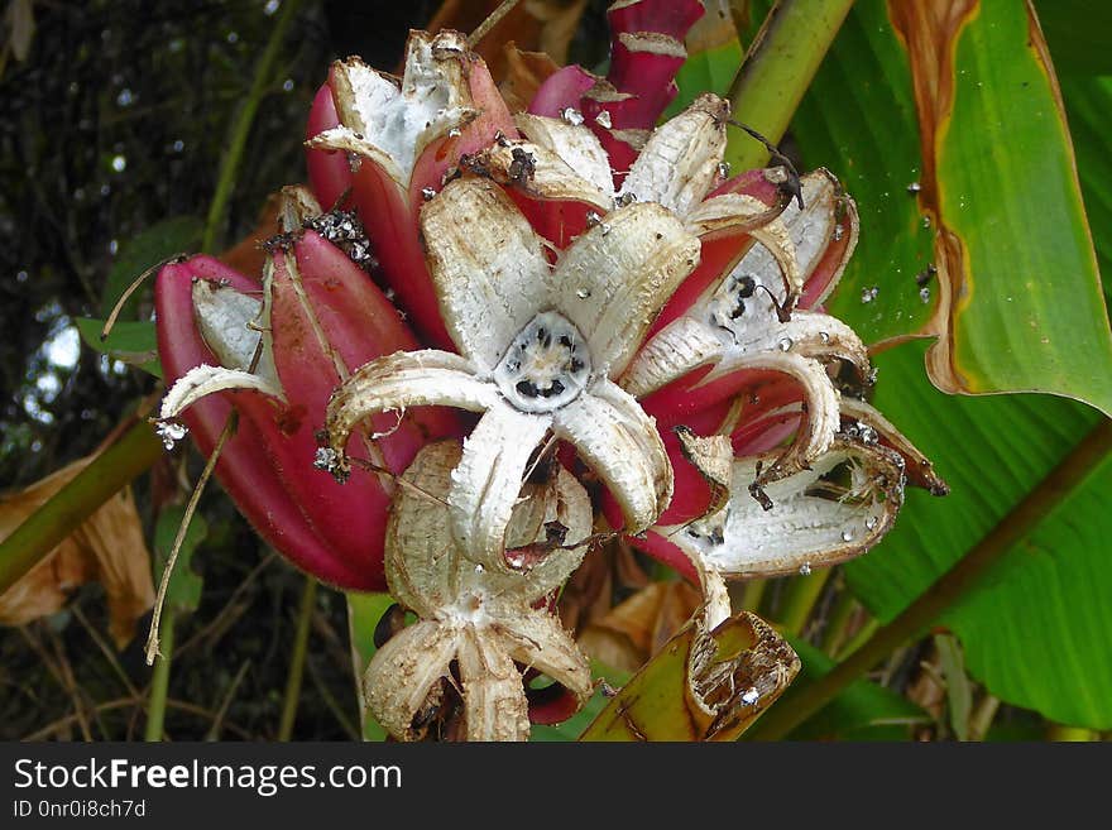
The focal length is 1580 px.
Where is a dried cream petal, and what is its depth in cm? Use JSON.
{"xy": [801, 513], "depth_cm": 32.6}
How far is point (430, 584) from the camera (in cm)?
28.2
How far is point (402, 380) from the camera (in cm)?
26.4
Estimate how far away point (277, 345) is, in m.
0.280
